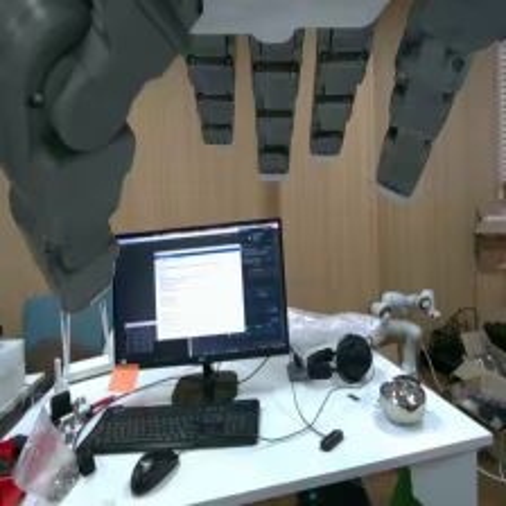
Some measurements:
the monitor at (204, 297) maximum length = 21.3 in.
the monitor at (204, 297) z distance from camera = 38.1 in.
